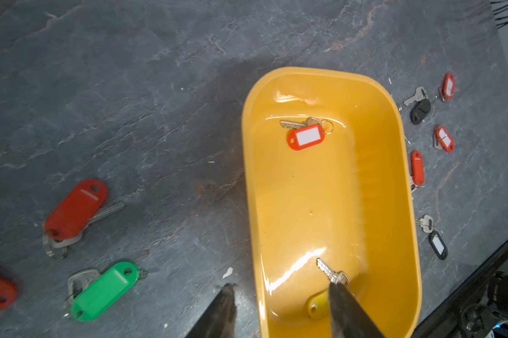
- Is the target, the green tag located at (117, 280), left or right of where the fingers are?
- left
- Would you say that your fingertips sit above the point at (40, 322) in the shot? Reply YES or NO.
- YES
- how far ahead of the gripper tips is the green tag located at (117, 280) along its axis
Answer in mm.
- approx. 49 millimetres
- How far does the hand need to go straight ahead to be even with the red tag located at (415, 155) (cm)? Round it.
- approx. 22 centimetres
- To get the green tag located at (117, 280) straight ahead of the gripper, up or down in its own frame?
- down
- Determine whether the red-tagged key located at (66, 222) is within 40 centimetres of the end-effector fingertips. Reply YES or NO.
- YES
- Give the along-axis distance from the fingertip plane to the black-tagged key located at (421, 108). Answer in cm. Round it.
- approx. 26 centimetres
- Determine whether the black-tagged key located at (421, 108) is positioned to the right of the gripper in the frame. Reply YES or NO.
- YES
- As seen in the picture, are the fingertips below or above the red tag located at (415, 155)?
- below
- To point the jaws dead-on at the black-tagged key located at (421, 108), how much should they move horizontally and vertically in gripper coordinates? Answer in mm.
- right 217 millimetres; up 40 millimetres
